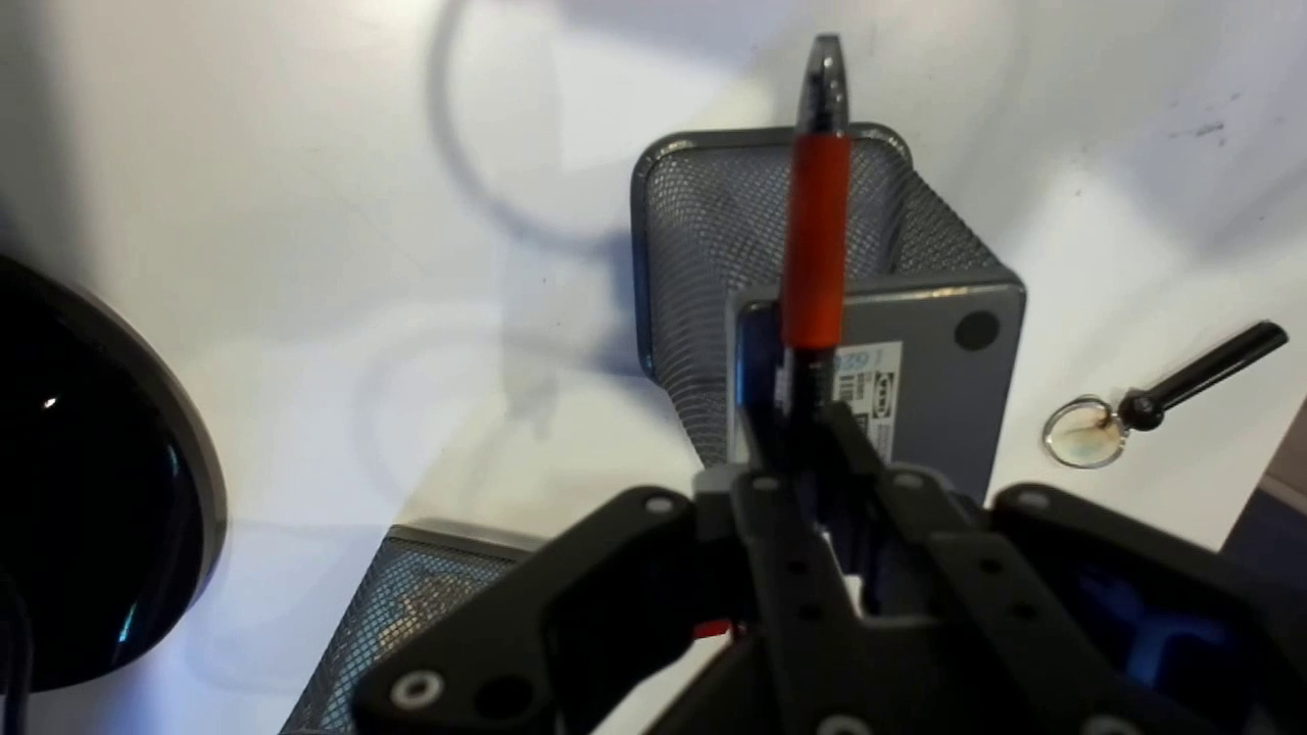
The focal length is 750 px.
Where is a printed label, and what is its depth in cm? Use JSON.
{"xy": [869, 363], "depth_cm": 17.2}
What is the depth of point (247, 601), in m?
0.323
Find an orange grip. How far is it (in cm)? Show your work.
Pixel: (819, 177)
Opposite edges: (809, 348), (821, 136)
Size in the image = sqrt((821 - 809)**2 + (348 - 136)**2) = 212 px
Real size ~ 4.0 cm
Depth = focal length * real size / size in the image = 750 * 4.0 / 212 = 14.2 cm
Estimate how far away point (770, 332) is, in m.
0.161
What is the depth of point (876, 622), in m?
0.096
